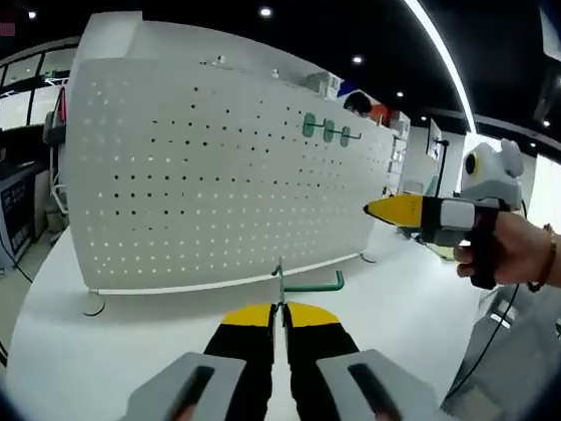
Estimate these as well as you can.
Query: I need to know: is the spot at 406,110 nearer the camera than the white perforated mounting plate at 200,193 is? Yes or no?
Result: No
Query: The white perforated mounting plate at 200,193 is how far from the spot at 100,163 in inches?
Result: Around 6.4 inches.
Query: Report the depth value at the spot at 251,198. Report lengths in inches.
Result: Around 13.9 inches.
